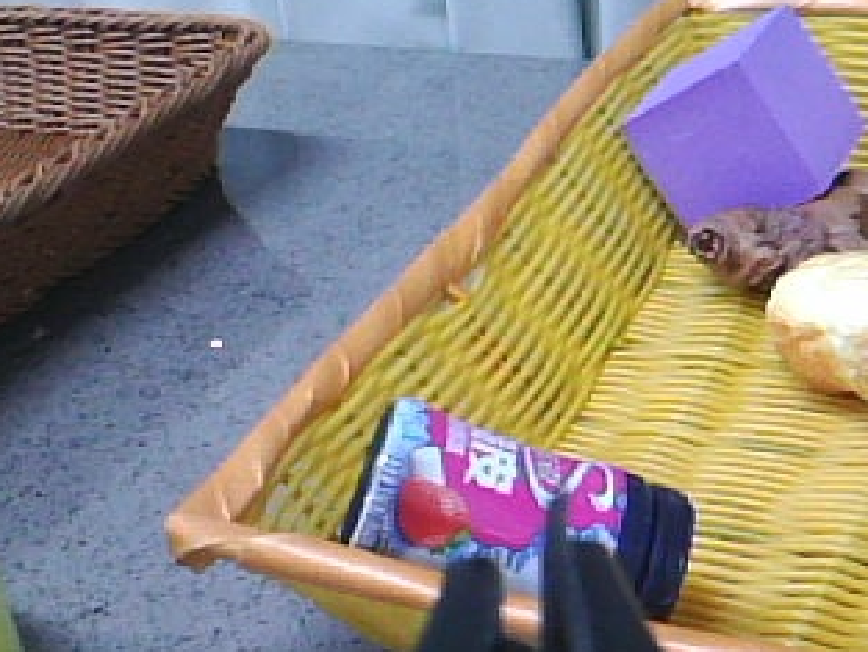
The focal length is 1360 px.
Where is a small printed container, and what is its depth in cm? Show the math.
Position in the image: (450, 492)
Edges: (367, 466), (682, 571)
Span in the image = sqrt((682 - 367)^2 + (571 - 466)^2) = 332 px
Actual span ≈ 7.8 cm
Depth = focal length * actual span / span in the image = 1360 * 7.8 / 332 = 32.0 cm
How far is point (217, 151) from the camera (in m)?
0.645
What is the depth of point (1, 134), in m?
0.699
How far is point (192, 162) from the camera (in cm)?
61.8
